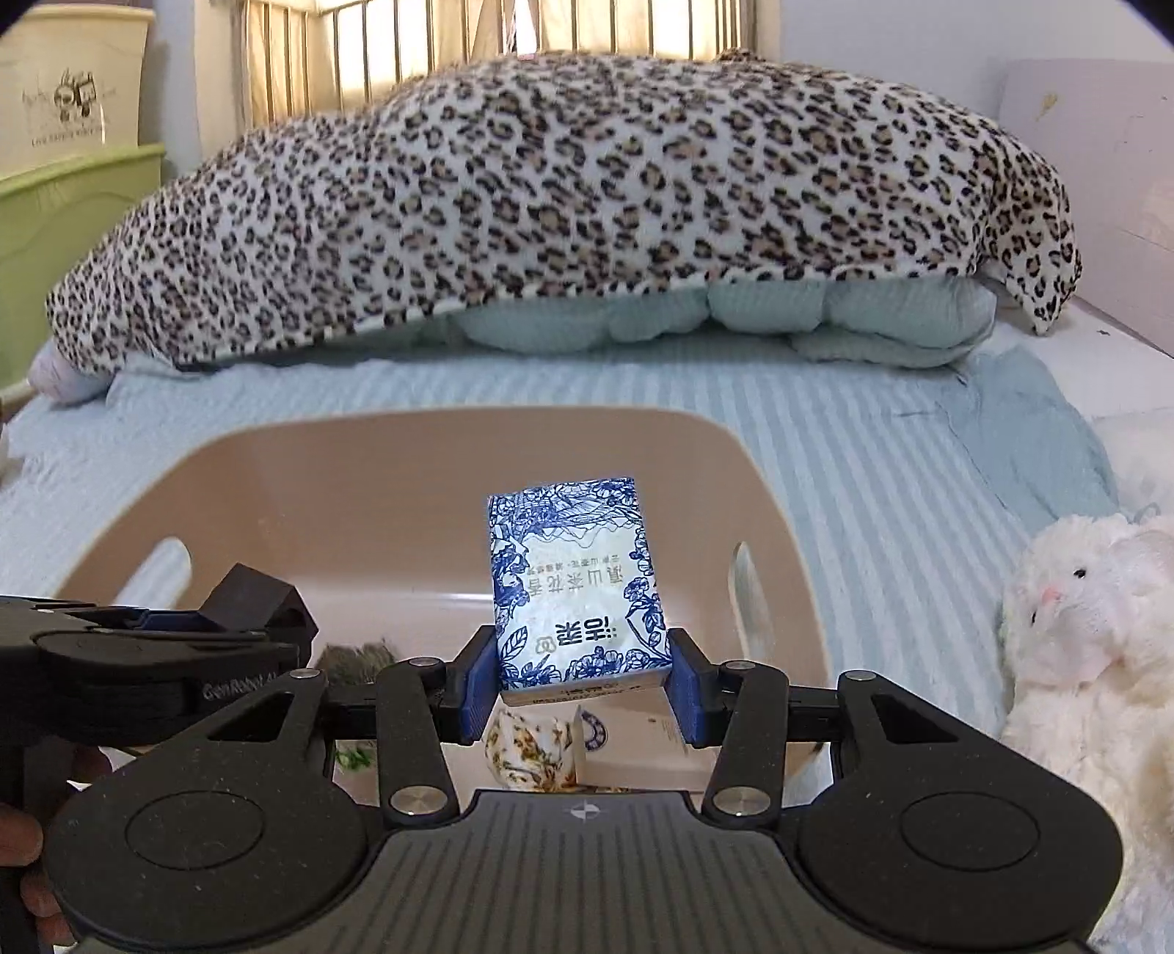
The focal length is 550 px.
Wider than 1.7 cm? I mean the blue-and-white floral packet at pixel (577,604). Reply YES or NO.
YES
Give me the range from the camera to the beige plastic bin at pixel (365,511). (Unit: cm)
29.4
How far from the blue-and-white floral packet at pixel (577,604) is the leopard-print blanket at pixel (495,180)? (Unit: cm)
51.1
